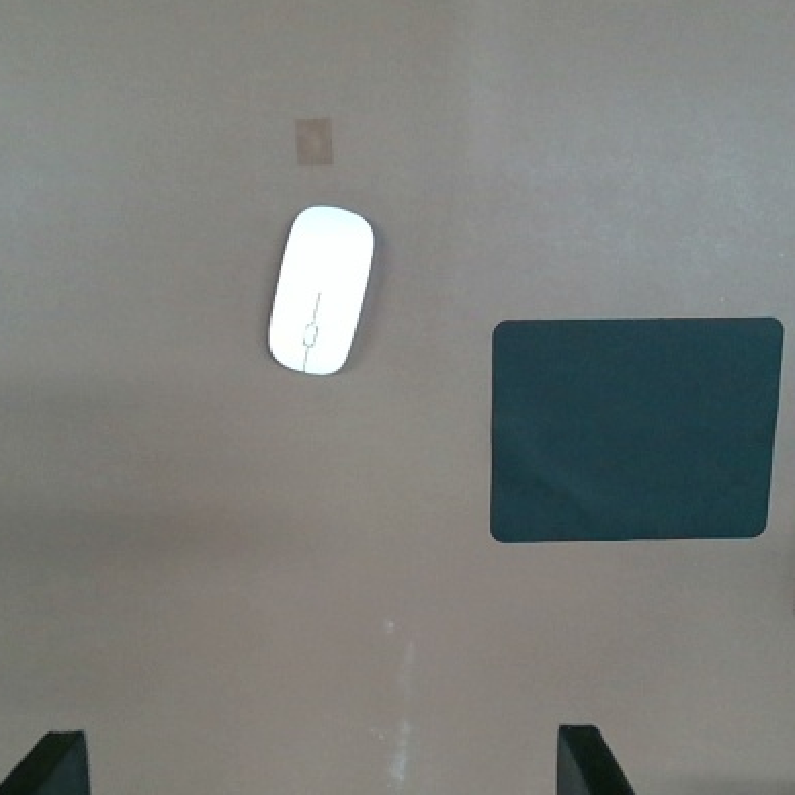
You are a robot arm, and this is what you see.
forward distance from the gripper tips along the tool axis to the mouse at pixel column 332, row 240: 39 cm
Wrist camera up/down from the tool axis toward the mouse at pixel column 332, row 240: up
